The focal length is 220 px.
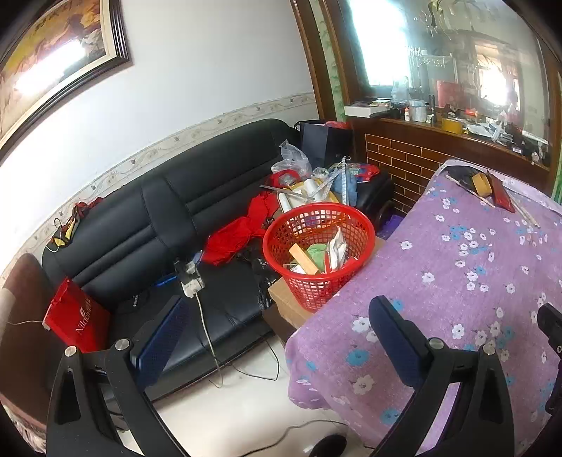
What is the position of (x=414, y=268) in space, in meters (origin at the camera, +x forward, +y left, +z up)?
(0.315, -0.232, -0.058)

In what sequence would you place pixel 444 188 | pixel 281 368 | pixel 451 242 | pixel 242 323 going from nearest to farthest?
pixel 451 242 < pixel 444 188 < pixel 242 323 < pixel 281 368

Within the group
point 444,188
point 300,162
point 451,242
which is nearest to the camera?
point 451,242

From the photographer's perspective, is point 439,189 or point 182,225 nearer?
point 439,189

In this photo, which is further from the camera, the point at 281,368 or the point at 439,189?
the point at 281,368

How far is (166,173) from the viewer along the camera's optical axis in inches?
38.99

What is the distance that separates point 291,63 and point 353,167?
102.2cm

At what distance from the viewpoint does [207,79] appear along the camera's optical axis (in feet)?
3.477

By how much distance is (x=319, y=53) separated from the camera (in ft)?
3.541

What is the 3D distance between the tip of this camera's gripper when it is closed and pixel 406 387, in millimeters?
221

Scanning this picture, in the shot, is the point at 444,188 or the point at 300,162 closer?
the point at 444,188

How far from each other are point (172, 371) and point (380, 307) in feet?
2.798

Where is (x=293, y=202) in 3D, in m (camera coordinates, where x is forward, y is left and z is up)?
(1.024, -0.068, 0.156)

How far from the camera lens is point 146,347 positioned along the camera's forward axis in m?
0.064

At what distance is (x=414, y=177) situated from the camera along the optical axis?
0.966 m

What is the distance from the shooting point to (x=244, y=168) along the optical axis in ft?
3.836

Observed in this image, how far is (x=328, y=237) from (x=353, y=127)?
3.371 ft

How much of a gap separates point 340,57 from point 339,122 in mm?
440

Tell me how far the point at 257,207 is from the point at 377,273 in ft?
2.881

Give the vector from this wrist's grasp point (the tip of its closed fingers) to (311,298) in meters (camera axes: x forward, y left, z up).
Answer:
(0.271, -0.061, -0.088)

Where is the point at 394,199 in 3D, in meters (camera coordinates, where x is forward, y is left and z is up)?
(1.166, -0.701, 0.217)

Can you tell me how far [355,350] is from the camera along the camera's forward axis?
0.237 meters

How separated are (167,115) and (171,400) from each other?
161.5 cm

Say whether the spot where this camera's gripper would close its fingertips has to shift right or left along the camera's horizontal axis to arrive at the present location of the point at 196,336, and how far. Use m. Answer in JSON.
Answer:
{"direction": "left", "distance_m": 0.302}

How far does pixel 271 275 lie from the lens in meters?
0.807

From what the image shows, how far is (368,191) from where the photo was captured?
39.84 inches

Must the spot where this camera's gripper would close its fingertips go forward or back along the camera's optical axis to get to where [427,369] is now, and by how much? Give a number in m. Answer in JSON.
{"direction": "back", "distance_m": 0.077}
